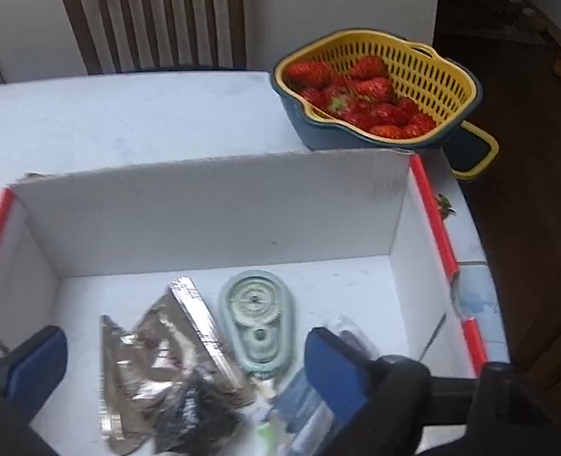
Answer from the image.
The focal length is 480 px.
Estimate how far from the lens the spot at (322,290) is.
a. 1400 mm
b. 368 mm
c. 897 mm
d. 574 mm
b.
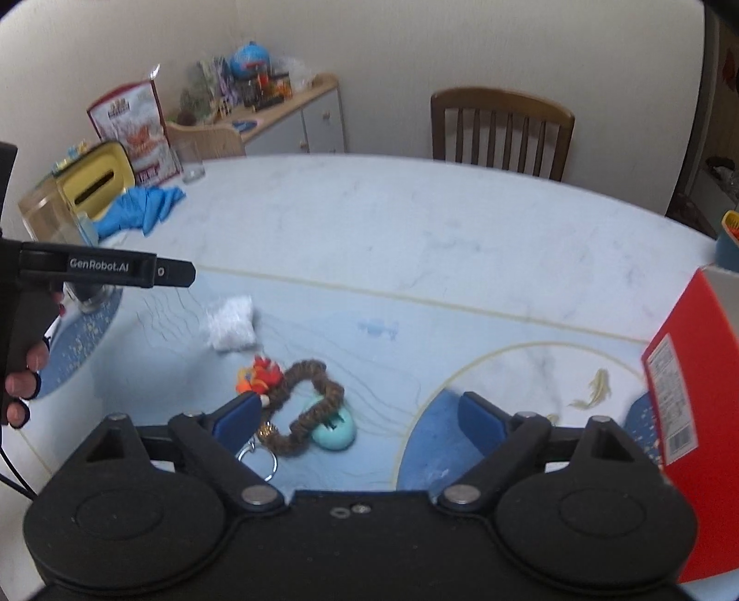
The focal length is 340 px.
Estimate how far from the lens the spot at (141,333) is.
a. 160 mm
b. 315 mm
b.
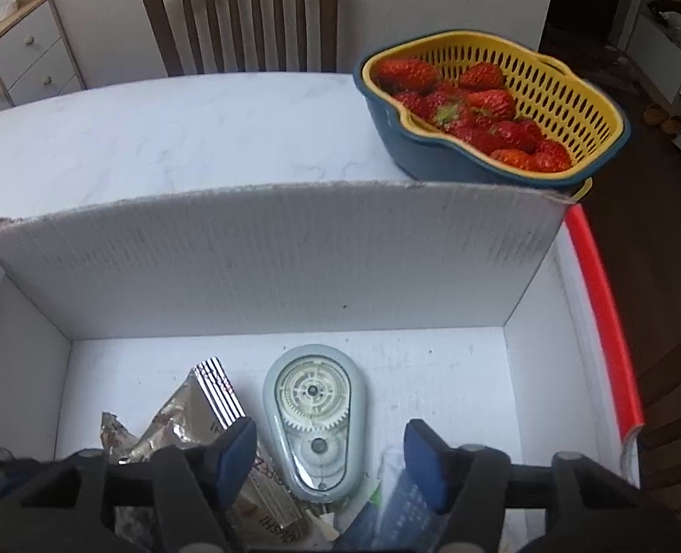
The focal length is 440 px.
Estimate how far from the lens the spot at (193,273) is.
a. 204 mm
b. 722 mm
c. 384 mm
a.
